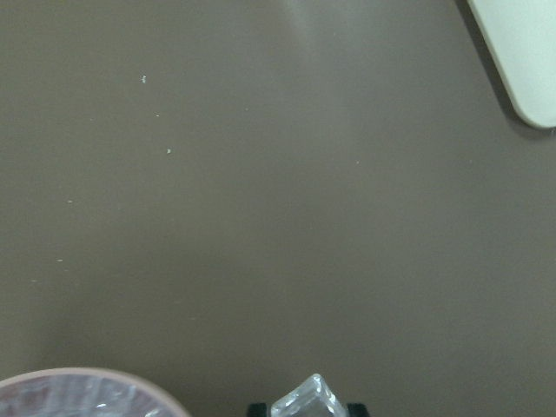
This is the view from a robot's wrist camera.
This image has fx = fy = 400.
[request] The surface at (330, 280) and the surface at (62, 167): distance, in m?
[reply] 0.253
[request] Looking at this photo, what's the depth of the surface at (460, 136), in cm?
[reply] 40.6
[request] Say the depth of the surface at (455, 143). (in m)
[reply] 0.404
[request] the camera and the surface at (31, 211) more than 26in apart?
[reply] no
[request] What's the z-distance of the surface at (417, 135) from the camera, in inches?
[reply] 15.7
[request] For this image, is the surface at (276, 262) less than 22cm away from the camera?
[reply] no
